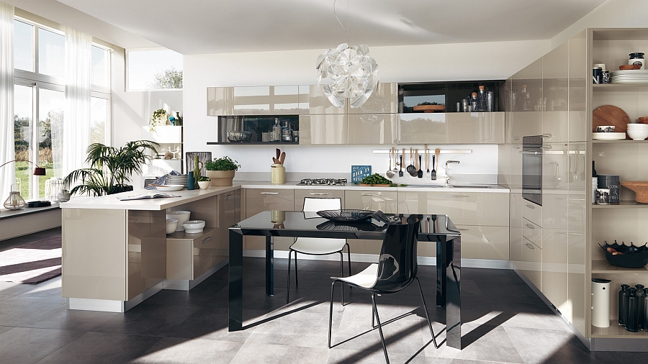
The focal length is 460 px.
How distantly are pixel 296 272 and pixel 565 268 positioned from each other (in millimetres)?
2296

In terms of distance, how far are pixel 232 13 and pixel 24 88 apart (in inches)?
178

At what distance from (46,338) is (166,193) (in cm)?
154

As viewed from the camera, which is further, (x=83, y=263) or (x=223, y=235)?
(x=223, y=235)

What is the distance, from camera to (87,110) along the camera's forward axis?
313 inches

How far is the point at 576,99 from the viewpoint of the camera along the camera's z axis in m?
3.04

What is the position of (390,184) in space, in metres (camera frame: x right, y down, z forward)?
(0.80, 0.03, 5.46)

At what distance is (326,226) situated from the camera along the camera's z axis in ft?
10.5

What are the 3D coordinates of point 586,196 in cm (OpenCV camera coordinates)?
(168, 9, 292)

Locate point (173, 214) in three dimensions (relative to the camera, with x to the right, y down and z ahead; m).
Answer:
(-1.48, 0.32, 4.47)

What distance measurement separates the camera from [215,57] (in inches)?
244

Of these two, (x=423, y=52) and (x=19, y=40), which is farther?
(x=19, y=40)

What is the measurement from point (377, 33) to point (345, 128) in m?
1.15

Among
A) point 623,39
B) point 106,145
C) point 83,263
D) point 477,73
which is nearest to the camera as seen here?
point 623,39

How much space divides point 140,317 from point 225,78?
11.9 ft

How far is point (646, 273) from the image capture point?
9.73 feet

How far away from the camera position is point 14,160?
674 cm

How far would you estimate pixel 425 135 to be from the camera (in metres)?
5.39

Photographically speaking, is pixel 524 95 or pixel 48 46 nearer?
pixel 524 95

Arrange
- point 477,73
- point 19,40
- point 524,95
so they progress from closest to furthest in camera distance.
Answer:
point 524,95 < point 477,73 < point 19,40

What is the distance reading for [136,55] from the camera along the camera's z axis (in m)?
8.30

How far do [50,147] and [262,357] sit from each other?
6396mm

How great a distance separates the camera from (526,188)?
4.30 metres
